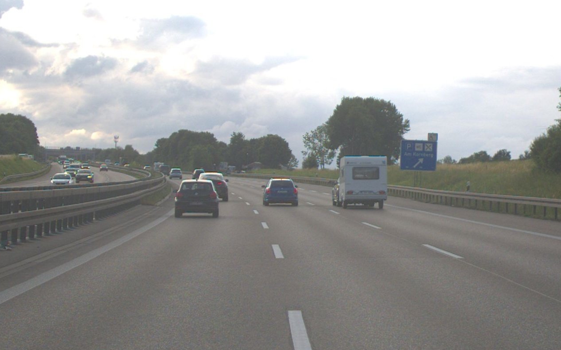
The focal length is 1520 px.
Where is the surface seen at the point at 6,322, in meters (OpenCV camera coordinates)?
(-2.81, 1.50, 15.62)

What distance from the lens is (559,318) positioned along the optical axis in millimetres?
16230

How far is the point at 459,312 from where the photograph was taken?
1702cm

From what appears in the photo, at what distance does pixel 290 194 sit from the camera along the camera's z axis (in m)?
76.6

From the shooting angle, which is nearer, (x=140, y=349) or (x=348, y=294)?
(x=140, y=349)

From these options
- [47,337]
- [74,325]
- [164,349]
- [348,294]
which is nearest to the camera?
[164,349]

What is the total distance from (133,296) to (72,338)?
4.75 m

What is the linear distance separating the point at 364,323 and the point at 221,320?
1.56 meters

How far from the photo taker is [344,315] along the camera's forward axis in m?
16.4

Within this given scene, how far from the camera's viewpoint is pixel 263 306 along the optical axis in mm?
17544

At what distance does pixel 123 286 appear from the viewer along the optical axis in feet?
67.5

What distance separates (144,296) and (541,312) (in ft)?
16.4

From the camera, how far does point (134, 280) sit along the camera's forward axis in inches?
851

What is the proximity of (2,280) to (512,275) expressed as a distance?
302 inches

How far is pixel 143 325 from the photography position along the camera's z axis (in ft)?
50.2

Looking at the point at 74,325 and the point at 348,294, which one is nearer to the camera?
the point at 74,325

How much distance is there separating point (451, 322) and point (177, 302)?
376 cm

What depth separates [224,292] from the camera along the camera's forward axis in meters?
19.8

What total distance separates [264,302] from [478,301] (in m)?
2.61

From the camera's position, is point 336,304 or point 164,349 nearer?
point 164,349

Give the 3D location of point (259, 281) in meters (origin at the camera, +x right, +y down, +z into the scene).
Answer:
(-0.31, 1.52, 21.68)

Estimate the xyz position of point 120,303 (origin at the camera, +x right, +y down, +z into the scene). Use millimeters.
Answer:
(-1910, 1520, 18103)

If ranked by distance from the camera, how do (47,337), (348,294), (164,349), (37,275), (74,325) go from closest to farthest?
(164,349)
(47,337)
(74,325)
(348,294)
(37,275)
